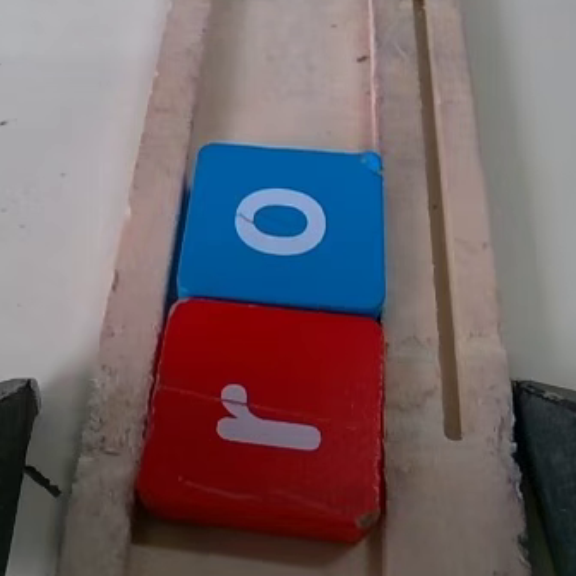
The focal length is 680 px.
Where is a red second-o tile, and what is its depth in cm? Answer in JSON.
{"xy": [264, 441], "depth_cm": 8.8}
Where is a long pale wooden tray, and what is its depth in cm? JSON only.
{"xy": [321, 43], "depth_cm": 13.6}
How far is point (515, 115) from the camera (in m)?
0.133
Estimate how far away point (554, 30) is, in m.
0.144
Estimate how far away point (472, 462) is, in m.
0.093
